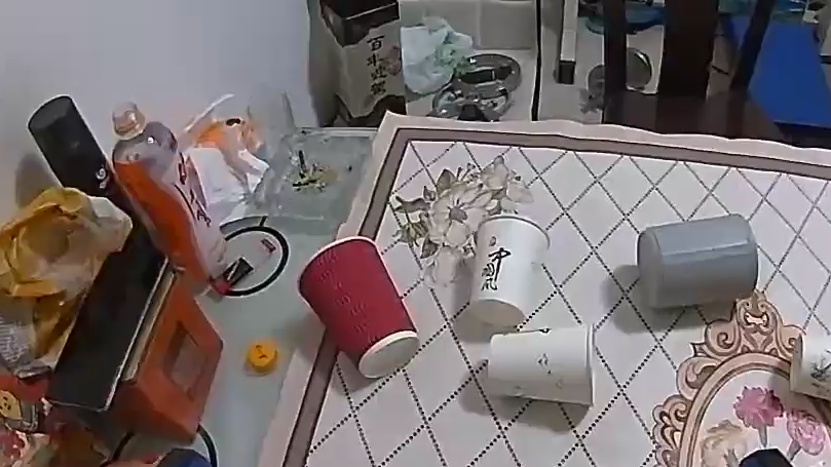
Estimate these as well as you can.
To stack the red cup at (348, 283) on top of the white cup at (507, 242), which way across the picture must the red cup at (348, 283) be moved, left or right?
Right.
If the image were rotated 180 degrees, which side of the red cup at (348, 283) would the white cup at (507, 242) be on, right or left?
Left.
